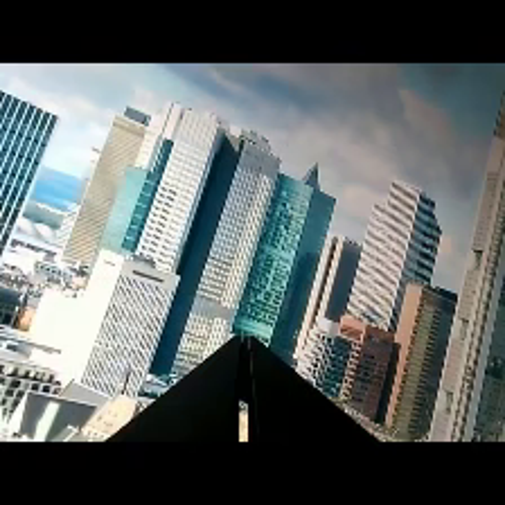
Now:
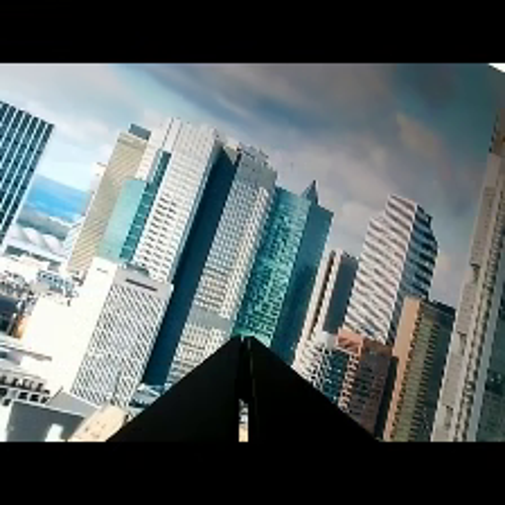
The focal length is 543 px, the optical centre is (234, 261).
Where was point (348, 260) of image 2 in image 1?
[350, 246]
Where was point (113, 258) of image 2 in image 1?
[116, 248]
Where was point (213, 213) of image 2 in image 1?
[215, 202]
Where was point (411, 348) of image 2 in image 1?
[413, 334]
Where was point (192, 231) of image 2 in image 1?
[195, 220]
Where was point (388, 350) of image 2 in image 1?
[391, 337]
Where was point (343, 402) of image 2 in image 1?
[346, 389]
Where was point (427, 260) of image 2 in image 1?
[429, 247]
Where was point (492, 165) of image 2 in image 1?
[496, 149]
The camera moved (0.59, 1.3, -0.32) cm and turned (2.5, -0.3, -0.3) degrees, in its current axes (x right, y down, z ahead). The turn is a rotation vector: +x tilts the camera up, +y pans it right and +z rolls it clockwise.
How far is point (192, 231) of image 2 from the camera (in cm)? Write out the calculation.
Same point in image 1: (195, 220)
Lens distortion: small
Corrected for the turn = (195, 220) rotated by (-2.5, 0.3, 0.3) degrees = (198, 244)
Shift in y = 244 - 231 = 13 px
Pixels from centre = 244 - 261 = -17 px
Depth = (focal length × move down - pixels from centre × move ahead) / shift = (543 × 1.3 - (-17) × (-0.32)) / 13 = (705.9 - 5.44) / 13 = 700.46 / 13 = 53.9 cm
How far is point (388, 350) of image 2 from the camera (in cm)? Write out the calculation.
Same point in image 1: (391, 337)
Lens distortion: small
Corrected for the turn = (391, 337) rotated by (-2.5, 0.3, 0.3) degrees = (395, 362)
Shift in y = 362 - 350 = 12 px
Pixels from centre = 362 - 261 = 101 px
Depth = (focal length × move down - pixels from centre × move ahead) / shift = (543 × 1.3 - 101 × (-0.32)) / 12 = (705.9 - (-32.32)) / 12 = 738.22 / 12 = 61.5 cm
